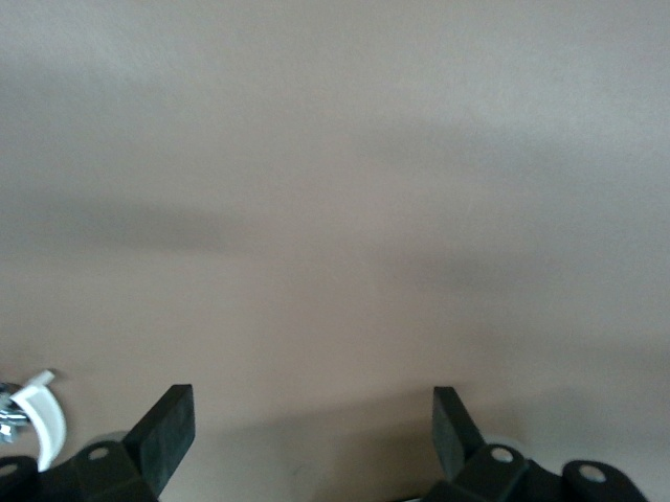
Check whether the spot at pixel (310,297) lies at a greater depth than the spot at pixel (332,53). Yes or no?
yes
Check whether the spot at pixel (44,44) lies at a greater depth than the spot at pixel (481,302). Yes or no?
no
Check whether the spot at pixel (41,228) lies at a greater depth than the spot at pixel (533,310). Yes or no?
no
